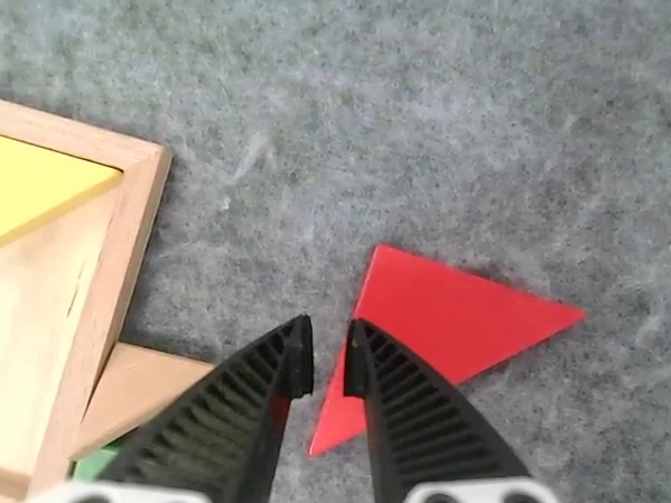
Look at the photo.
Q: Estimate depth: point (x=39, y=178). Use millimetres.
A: 155 millimetres
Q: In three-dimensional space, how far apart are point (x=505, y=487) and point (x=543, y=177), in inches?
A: 4.5 inches
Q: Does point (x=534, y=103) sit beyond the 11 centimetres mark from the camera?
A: Yes
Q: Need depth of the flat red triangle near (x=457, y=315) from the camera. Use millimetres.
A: 154 millimetres
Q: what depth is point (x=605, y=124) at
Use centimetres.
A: 16.5 centimetres
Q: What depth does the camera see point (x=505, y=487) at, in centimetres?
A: 7.5 centimetres
